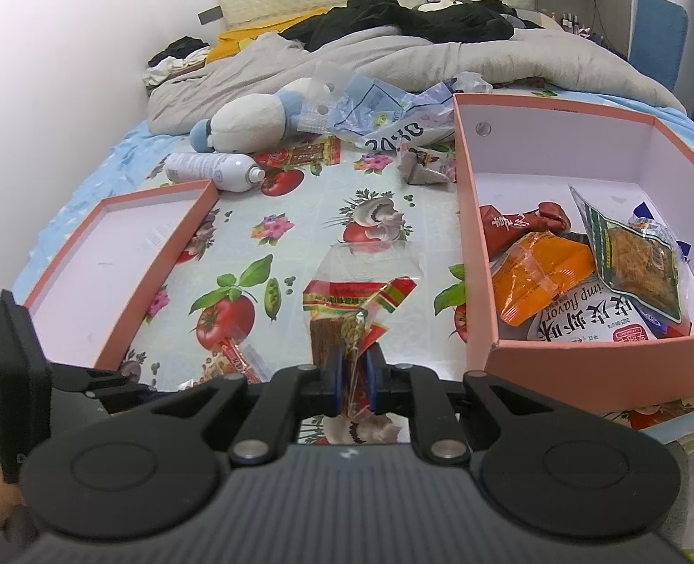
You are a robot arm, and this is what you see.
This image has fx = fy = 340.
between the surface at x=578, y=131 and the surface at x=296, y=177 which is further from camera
the surface at x=296, y=177
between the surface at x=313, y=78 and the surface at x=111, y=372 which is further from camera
the surface at x=313, y=78
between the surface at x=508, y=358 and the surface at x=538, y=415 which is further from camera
the surface at x=508, y=358
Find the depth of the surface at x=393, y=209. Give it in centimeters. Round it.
40 cm
